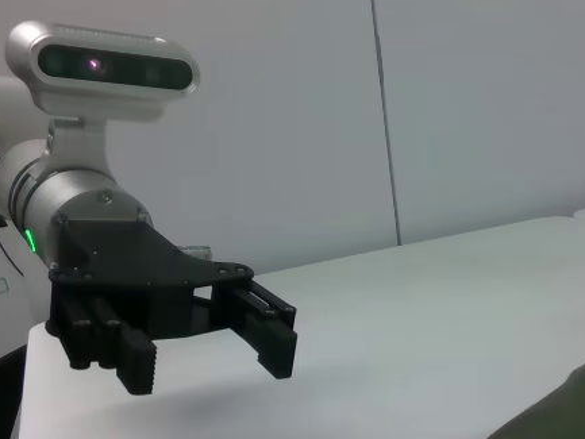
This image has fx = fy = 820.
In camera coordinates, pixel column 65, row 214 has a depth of 44.8 cm.
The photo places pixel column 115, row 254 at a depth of 41.0 cm.
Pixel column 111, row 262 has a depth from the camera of 40.1 cm.
